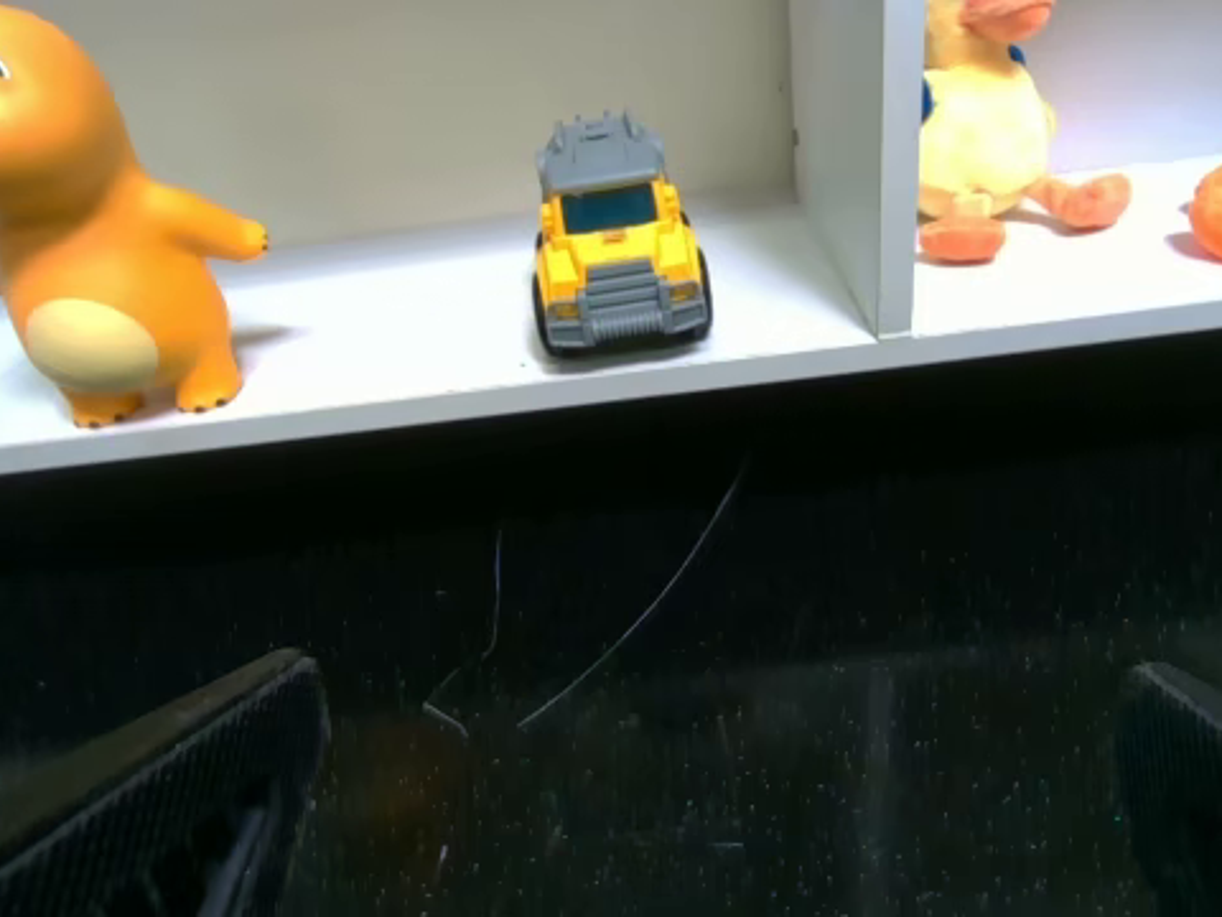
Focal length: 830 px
Q1. To grasp the truck, what opening width is needed?
A1. approx. 5.4 cm

Q2. Let me know the depth of the truck.
A2. approx. 27.8 cm

